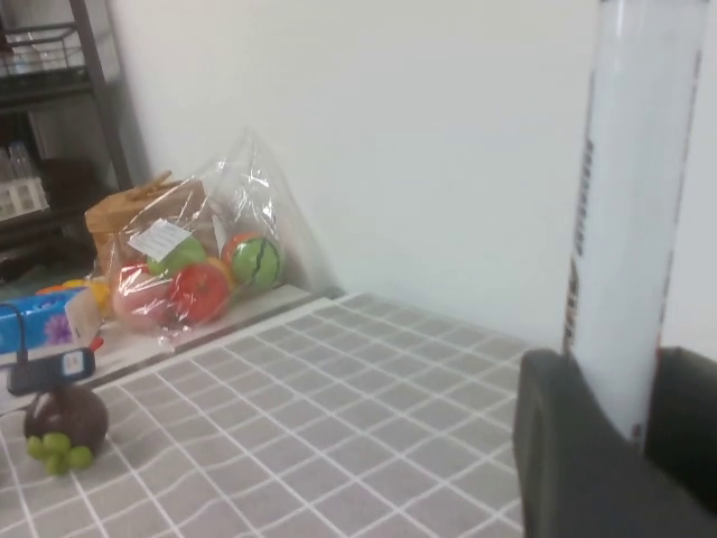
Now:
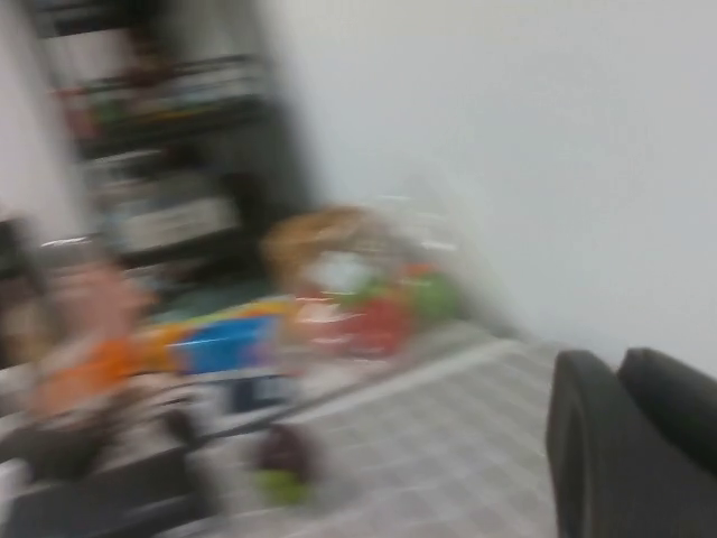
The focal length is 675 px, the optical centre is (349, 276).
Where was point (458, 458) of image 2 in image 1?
[263, 404]
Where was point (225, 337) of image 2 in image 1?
[21, 312]
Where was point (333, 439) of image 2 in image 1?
[133, 401]
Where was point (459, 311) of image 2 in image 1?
[284, 276]
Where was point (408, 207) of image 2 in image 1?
[230, 175]
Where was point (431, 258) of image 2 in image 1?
[255, 225]
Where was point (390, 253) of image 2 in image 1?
[211, 221]
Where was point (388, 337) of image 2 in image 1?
[206, 303]
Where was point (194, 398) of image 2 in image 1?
out of view
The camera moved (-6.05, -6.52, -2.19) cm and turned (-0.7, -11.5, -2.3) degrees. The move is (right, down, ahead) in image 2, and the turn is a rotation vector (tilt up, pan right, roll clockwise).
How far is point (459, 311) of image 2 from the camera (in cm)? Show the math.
In image 1: (284, 276)
Lens distortion: small
With the camera's turn undone = (284, 276) rotated by (0.7, 11.5, 2.3) degrees = (420, 268)
Disparity in y = 268 - 311 = -43 px
Pixels from centre = 268 - 276 = -8 px
Depth = (focal length × move down - pixels from centre × move ahead) / disparity = (675 × (-6.52) - (-8) × (-2.19)) / (-43) = (-4401 - 17.52) / (-43) = -4418.52 / (-43) = 102.8 cm
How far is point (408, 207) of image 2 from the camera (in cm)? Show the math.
In image 1: (230, 175)
Lens distortion: small
With the camera's turn undone = (230, 175) rotated by (0.7, 11.5, 2.3) degrees = (371, 166)
Disparity in y = 166 - 207 = -41 px
Pixels from centre = 166 - 276 = -110 px
Depth = (focal length × move down - pixels from centre × move ahead) / disparity = (675 × (-6.52) - (-110) × (-2.19)) / (-41) = (-4401 - 240.9) / (-41) = -4641.9 / (-41) = 113.2 cm
